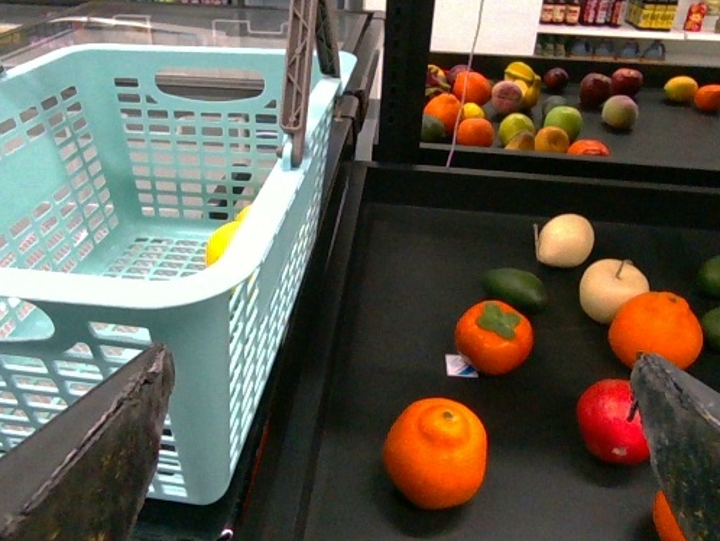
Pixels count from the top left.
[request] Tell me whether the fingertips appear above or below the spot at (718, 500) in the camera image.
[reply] Above.
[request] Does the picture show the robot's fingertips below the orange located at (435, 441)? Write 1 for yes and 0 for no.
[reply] 0.
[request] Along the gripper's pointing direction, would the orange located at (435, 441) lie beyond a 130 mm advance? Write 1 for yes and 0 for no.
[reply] 1
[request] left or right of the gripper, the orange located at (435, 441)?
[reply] Right.
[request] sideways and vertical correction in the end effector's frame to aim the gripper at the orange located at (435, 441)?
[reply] 63 mm to the right, 315 mm down.
